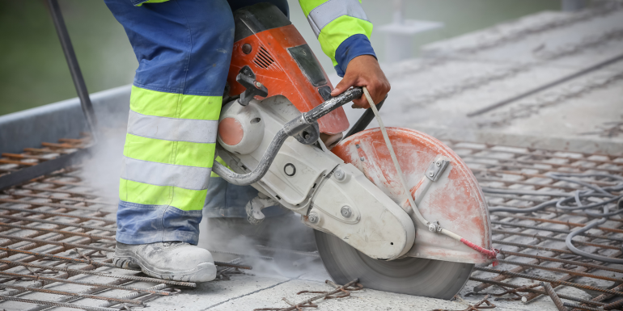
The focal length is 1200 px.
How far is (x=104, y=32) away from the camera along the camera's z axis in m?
20.0

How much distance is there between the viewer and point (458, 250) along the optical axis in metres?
3.65

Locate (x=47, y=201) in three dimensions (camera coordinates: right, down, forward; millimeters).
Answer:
(-1302, 227, 5934)

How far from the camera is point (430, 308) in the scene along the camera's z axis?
139 inches

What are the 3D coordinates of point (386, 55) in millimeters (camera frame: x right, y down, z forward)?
(941, -1261, 15133)

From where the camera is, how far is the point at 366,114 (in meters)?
4.14

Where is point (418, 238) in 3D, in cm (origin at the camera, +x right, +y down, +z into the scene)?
(33, 26, 375)

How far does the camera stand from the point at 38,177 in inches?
259

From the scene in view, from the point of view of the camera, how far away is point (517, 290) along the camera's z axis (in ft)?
12.6

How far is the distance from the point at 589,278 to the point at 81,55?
14.5 metres

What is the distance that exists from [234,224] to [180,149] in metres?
0.99

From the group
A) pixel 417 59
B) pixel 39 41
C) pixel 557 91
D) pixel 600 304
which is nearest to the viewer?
pixel 600 304

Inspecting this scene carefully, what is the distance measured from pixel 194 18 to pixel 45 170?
10.1ft

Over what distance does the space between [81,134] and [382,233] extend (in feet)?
15.3

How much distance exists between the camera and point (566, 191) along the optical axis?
19.6 feet

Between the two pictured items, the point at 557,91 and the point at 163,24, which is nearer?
the point at 163,24

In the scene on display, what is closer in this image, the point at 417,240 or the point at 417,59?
the point at 417,240

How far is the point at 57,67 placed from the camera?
1748 cm

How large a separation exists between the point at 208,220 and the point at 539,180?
226 centimetres

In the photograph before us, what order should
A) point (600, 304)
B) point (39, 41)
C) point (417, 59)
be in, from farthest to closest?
point (39, 41) → point (417, 59) → point (600, 304)

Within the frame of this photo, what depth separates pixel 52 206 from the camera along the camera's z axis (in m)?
5.61

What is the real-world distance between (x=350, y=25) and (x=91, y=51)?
14967 mm

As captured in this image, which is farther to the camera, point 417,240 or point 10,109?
point 10,109
